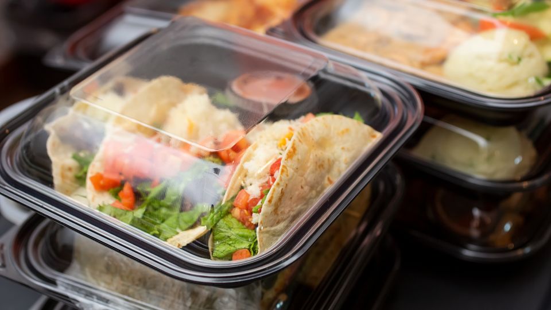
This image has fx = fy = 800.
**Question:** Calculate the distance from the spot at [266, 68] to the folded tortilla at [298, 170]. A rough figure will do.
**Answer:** 10 centimeters.

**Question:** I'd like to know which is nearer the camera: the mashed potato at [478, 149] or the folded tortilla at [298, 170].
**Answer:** The folded tortilla.

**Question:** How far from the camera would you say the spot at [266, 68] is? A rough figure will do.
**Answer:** 52 centimeters.

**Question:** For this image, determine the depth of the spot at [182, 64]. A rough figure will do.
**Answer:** 52 centimeters.

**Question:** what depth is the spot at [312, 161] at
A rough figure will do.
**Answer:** 46 centimeters.

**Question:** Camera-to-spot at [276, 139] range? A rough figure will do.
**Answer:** 46 centimeters.

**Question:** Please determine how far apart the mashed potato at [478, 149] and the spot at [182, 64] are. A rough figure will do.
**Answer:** 21 centimeters.

